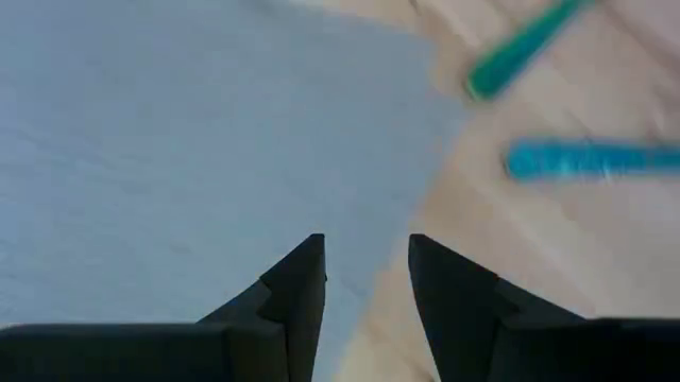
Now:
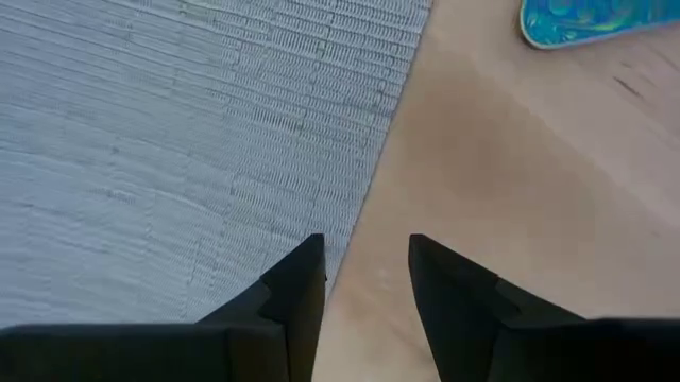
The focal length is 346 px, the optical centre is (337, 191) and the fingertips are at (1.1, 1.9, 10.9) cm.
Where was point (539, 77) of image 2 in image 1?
[515, 194]
